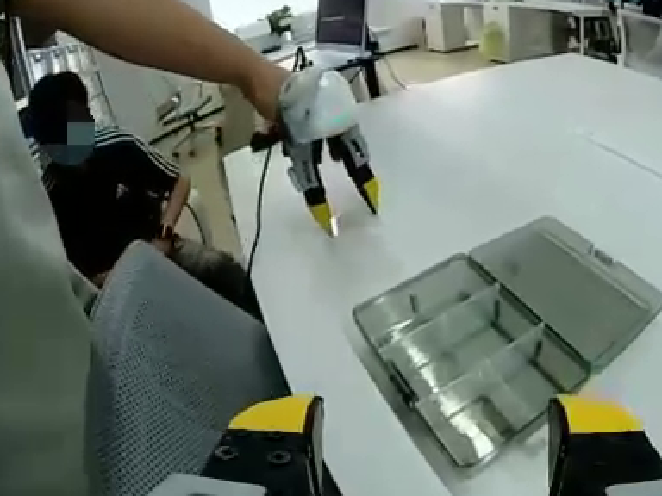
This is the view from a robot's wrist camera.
How far from the camera would you say the surface at (483, 9) is, in cm? Number only.
341.7

Along the camera's viewing axis, how much farther is the surface at (619, 68) than the surface at (499, 157), in cm? Number only.
26.6

The surface at (302, 240) — depth, in cm? Number only.
48.2

Check whether the distance from the camera to the surface at (437, 336) is below 40 cm.
Yes.

From this vantage point, how far off is the surface at (219, 364), in cm? Number only.
30.5

What's the depth of the surface at (404, 50) in this frame, in cm? Number only.
446.1

